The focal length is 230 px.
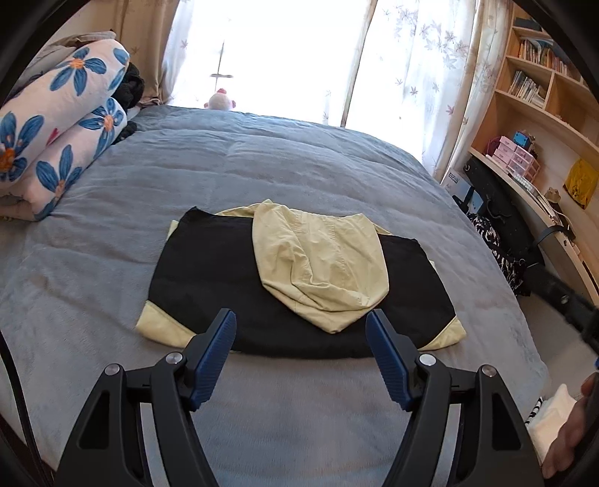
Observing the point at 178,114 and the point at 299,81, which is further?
the point at 299,81

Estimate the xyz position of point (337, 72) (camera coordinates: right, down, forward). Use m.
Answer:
(0.213, -0.980, 0.940)

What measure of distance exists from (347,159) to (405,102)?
2.614ft

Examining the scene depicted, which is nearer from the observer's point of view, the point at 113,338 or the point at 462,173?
the point at 113,338

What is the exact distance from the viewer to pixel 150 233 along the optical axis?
1.307 ft

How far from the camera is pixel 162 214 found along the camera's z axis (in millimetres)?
444

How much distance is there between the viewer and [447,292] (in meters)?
0.470

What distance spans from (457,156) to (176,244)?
1.652 m

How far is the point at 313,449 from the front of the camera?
0.208 meters

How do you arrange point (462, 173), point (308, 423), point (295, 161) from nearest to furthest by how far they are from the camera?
point (308, 423)
point (295, 161)
point (462, 173)

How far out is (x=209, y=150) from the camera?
0.663 m

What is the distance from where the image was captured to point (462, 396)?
0.056 meters

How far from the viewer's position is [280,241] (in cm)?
39.7

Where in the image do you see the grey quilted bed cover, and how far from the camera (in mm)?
[300,180], 646 mm

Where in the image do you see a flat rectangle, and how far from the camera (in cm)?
[210, 285], 34.0 cm

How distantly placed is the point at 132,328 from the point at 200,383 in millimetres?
289

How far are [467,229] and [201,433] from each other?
1008 millimetres

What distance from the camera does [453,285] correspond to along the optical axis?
49.3 centimetres

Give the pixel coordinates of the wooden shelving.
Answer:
(543, 112)

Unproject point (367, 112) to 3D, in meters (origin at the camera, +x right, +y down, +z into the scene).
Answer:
(0.405, -0.822, 1.115)
